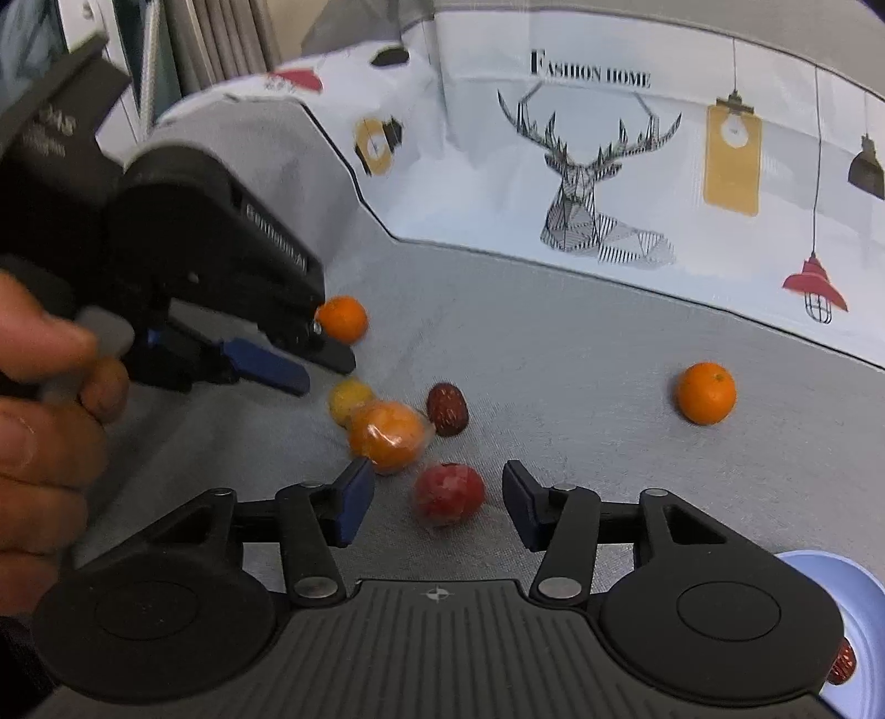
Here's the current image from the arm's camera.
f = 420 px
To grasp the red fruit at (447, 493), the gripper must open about 0.035 metres.
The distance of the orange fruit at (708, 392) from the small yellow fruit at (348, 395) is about 0.210 metres.
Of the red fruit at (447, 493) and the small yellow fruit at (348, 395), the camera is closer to the red fruit.
